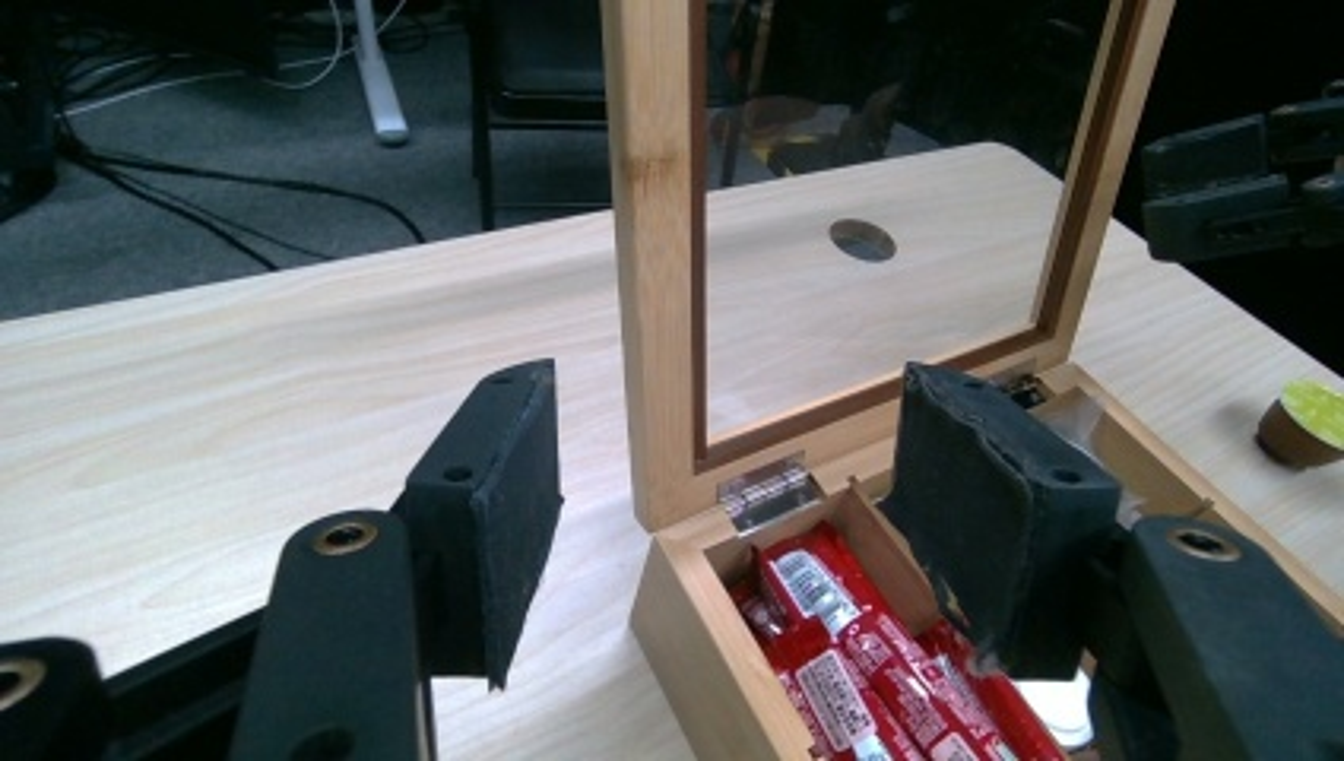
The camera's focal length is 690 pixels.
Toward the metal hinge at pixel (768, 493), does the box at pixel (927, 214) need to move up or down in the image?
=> down
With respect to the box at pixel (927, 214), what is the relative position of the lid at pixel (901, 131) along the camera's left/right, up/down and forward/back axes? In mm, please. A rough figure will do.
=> left: 18, then up: 21, then back: 25
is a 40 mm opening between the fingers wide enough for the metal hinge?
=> Yes
